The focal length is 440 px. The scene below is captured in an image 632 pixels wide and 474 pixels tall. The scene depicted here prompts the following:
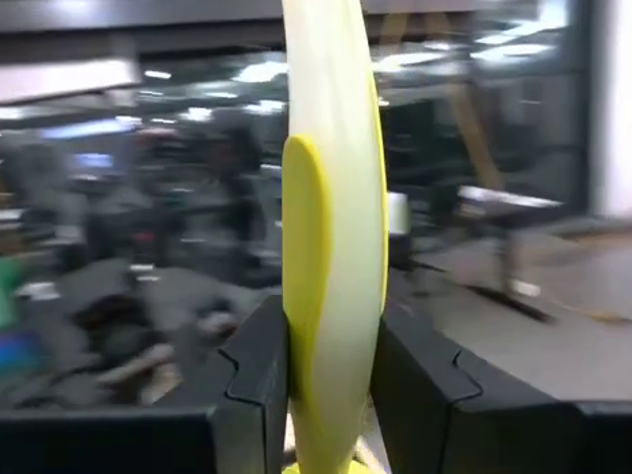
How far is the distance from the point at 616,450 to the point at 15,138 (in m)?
3.699

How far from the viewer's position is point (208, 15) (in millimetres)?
3206

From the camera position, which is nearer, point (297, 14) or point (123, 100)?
point (297, 14)

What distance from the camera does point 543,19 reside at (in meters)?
4.052

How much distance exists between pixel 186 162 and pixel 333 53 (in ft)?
11.365

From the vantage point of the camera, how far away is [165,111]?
3248mm

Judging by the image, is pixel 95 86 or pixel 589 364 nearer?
pixel 589 364

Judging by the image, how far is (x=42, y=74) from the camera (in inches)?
115.01

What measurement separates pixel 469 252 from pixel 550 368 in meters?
1.991

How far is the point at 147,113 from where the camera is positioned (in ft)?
10.536

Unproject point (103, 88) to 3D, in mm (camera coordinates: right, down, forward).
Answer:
(-1563, -1093, 3077)

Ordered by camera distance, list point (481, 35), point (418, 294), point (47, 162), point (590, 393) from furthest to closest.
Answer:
point (481, 35) > point (418, 294) > point (47, 162) > point (590, 393)

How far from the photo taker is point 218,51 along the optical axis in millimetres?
3314

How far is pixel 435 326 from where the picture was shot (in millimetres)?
3031

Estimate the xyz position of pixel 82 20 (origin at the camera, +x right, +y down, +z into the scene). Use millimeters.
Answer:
(-1625, -1507, 2901)

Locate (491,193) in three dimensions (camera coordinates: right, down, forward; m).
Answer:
(1.207, -0.304, 3.083)

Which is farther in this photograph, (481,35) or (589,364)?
(481,35)

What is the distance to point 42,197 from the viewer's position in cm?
304.8

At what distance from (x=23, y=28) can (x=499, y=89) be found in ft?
12.763

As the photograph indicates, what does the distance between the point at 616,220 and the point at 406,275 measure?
2298 mm

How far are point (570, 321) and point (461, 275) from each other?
998mm

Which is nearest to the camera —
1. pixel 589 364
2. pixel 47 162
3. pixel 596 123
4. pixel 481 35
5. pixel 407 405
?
pixel 407 405

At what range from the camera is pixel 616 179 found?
4.391 meters
